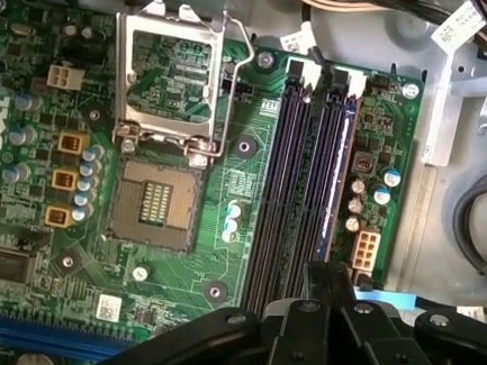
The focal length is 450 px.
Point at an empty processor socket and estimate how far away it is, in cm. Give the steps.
Location: (155, 201)
Endpoints: (115, 195), (198, 213)
Size in the image = sqrt((198 - 115)^2 + (213 - 195)^2) = 85 px
True size: about 4.2 cm
Distance from the camera = focal length * true size / size in the image = 450 * 4.2 / 85 = 22.2 cm
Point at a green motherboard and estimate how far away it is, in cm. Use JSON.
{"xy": [36, 145], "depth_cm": 21.7}
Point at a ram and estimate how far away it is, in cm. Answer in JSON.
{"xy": [337, 169], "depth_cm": 19.3}
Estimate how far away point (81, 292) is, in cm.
22.2
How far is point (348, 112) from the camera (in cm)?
20.7
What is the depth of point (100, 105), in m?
0.216
